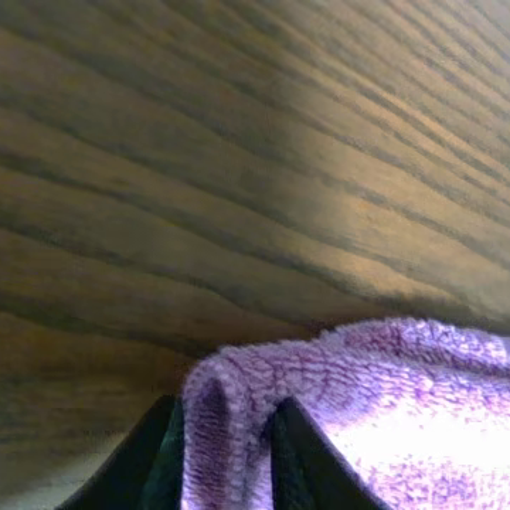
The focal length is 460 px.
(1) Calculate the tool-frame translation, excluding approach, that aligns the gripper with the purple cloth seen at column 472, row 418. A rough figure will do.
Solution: right 7 centimetres; down 3 centimetres
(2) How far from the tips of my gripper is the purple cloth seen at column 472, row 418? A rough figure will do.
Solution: 8 centimetres
